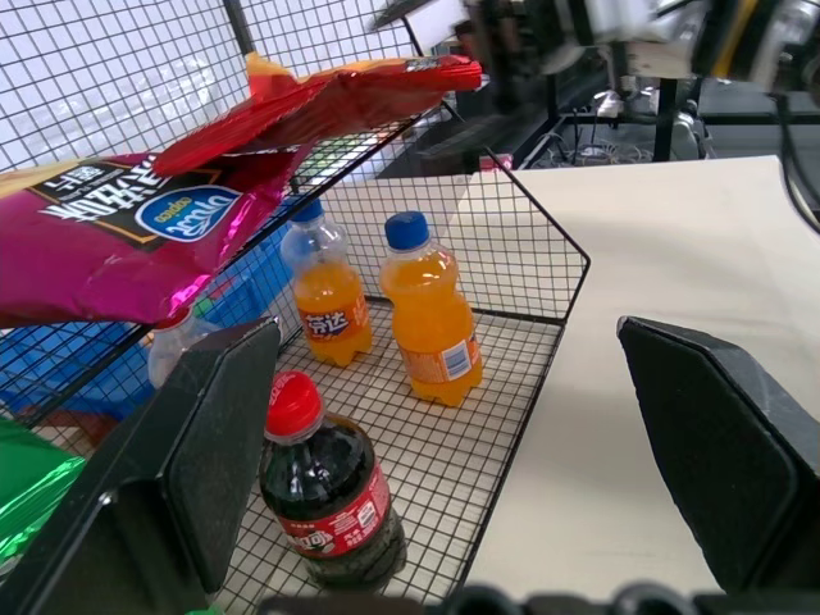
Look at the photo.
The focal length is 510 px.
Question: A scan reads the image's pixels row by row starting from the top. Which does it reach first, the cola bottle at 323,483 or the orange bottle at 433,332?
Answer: the orange bottle

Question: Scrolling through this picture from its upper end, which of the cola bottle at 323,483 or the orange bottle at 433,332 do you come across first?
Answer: the orange bottle

